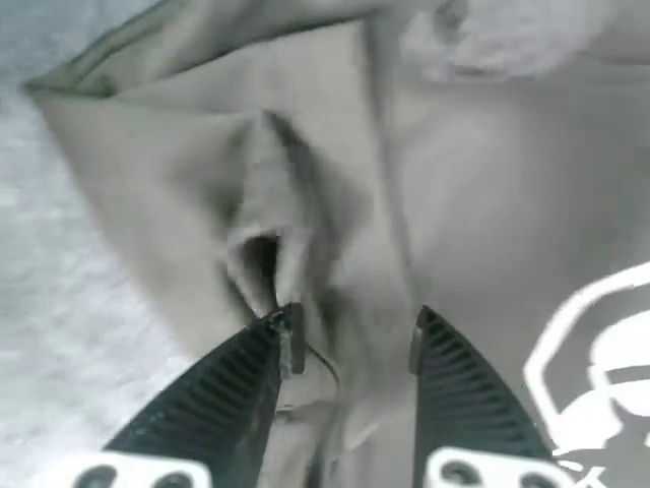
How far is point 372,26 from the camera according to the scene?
0.109 m

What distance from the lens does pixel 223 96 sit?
0.381 ft

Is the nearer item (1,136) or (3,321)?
(1,136)

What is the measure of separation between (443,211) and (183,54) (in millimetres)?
79

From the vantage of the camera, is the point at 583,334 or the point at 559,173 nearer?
the point at 559,173

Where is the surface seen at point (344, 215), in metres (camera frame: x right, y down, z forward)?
(0.003, -0.008, 0.129)

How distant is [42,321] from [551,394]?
0.568ft

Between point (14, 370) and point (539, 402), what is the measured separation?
0.185 m

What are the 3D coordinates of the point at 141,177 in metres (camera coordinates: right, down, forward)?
(-0.052, -0.018, 0.123)

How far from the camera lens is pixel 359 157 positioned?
0.398 ft

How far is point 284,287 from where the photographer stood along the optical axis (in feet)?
0.438

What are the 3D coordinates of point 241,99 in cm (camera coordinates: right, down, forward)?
(-2.4, -3.7, 11.7)

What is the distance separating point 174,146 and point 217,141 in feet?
0.037

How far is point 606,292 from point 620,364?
0.095 ft

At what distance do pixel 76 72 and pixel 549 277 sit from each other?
14.3 cm

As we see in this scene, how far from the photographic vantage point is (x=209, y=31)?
0.356ft

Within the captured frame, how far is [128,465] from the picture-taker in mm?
72

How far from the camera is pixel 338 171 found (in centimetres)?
12.4

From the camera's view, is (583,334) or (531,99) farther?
(583,334)

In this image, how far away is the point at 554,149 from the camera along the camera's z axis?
12.0 centimetres

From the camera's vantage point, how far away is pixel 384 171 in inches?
4.86
